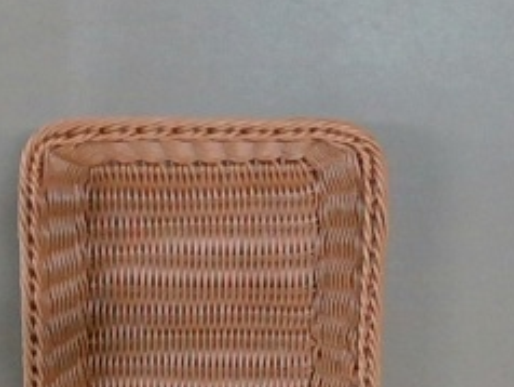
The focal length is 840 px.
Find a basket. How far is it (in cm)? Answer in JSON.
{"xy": [204, 254], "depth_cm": 61.5}
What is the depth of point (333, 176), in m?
0.596
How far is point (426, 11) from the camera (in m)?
0.600
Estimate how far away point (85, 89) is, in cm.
60.5
